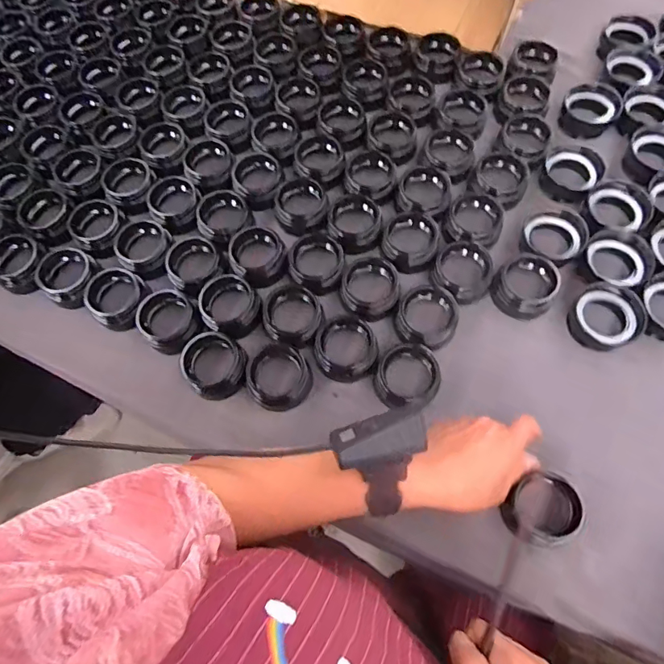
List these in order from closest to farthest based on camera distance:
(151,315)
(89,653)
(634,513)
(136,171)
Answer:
1. (89,653)
2. (634,513)
3. (151,315)
4. (136,171)

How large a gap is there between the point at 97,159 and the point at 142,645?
1.957 feet

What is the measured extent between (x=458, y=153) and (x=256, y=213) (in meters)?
0.265

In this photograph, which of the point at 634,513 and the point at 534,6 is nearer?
the point at 634,513

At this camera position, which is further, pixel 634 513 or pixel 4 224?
pixel 4 224

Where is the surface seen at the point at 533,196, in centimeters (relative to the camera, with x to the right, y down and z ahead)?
(25.7, -17.4, 59.7)

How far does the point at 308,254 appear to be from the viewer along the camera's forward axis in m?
0.531

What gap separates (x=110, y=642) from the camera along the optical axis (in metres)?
0.199

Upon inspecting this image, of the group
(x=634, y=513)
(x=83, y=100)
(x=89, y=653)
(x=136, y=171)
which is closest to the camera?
(x=89, y=653)

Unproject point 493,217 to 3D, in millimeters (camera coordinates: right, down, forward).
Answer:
(187, -133, 539)

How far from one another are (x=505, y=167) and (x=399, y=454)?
0.400 metres

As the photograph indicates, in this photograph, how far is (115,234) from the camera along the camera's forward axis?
55.8cm

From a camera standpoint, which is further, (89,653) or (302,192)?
(302,192)

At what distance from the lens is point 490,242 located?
0.550 metres

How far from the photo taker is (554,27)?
689mm

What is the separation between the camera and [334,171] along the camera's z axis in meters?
0.590

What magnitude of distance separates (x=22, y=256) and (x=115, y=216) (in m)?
0.133

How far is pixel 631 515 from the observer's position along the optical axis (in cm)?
45.0

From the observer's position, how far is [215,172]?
1.988 ft

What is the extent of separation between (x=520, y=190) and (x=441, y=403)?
286mm

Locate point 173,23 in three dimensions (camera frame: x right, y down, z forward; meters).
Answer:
(-0.245, -0.477, 0.722)

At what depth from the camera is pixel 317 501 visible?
1.256ft

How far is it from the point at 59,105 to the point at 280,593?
28.54 inches
